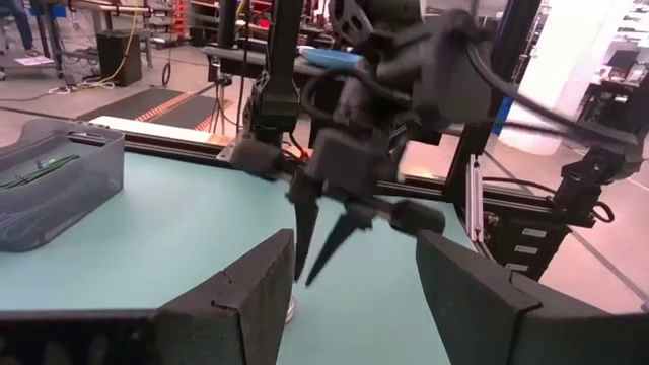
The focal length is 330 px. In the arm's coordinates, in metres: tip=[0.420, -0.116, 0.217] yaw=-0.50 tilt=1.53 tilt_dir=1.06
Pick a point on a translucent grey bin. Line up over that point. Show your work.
Translucent grey bin: at (44, 206)
Where the gripper would land: below the image
Error right in the image ≈ -0.321 m
Error up in the image ≈ 0.253 m
Image right, in the arm's axes = (cos(yaw), sin(yaw)) = (cos(-0.50), sin(-0.50)) = (0.878, -0.479)
Image up, in the arm's axes = (-sin(yaw), cos(yaw)) = (0.479, 0.878)
Move = error right * image right + error up * image up = -0.321 * (0.878, -0.479) + 0.253 * (0.479, 0.878) = (-0.161, 0.376) m
New position = tip + move = (0.420, -0.116) + (-0.161, 0.376) = (0.259, 0.260) m
Distance to move = sqrt((-0.161)^2 + 0.376^2) = 0.409 m
Lined up to begin with (within 0.02 m)? 0.409 >= 0.02, so no
